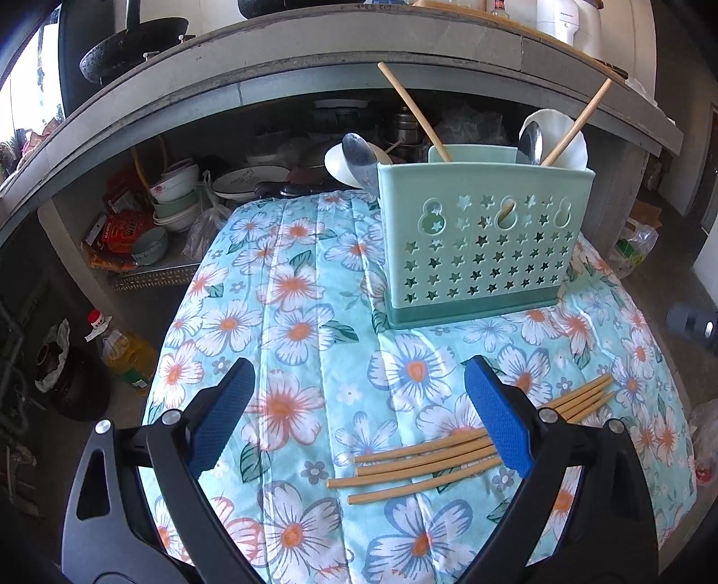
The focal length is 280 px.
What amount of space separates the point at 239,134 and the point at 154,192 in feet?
1.137

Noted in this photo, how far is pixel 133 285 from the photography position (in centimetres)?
53.8

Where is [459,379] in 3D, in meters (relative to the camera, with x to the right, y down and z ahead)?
(0.073, 0.070, 0.188)

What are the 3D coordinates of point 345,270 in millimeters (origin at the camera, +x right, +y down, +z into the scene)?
(-15, -16, 283)

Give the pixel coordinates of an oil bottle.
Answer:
(120, 351)

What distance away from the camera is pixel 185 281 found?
1.799 feet

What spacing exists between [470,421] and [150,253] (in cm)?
68.1

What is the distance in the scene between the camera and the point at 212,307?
25.0cm

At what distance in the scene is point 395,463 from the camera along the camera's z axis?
0.150m

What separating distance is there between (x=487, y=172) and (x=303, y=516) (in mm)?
247

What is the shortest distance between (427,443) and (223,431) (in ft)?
0.446

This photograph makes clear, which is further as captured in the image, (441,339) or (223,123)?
(223,123)

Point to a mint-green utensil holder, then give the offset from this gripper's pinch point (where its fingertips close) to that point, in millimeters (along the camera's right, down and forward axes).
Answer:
[485,251], offset (95, -61, 64)

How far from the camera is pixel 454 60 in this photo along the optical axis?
23.1cm

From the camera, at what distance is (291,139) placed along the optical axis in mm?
663

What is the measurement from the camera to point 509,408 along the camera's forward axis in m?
0.072

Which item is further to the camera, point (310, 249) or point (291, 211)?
point (291, 211)

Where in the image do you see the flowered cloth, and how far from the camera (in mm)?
[292,314], 243 mm

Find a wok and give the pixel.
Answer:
(130, 49)

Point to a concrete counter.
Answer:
[313,67]

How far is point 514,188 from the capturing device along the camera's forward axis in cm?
16.0

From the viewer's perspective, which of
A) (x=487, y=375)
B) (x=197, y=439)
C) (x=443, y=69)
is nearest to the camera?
(x=197, y=439)
